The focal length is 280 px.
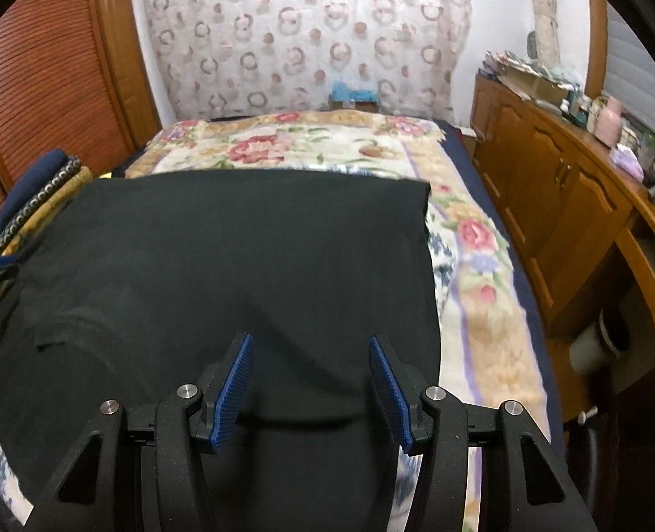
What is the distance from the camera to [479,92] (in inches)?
56.35

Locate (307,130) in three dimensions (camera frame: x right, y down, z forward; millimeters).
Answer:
(-80, -583, 1085)

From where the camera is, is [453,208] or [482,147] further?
[482,147]

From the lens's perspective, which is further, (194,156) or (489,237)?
(194,156)

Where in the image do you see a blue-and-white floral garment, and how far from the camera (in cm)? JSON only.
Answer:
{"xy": [444, 258], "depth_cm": 51.9}

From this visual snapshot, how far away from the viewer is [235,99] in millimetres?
1726

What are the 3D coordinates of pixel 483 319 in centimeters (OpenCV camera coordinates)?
(29.6, 10.0, 45.6)

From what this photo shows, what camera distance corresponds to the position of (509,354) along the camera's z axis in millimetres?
406

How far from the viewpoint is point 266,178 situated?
0.888 ft

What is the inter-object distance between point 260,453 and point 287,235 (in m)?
0.151

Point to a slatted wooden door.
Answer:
(36, 83)

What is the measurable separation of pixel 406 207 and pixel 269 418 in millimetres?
184

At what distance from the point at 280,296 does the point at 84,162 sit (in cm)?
126.9

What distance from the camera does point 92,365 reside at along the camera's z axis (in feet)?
0.468

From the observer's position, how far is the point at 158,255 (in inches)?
8.59

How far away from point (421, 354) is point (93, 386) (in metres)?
0.222

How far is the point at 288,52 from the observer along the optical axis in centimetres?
145.5

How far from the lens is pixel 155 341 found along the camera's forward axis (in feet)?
0.524

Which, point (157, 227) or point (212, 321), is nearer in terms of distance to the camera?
point (212, 321)

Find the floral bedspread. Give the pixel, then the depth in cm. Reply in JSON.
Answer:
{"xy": [295, 145], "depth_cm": 98.6}
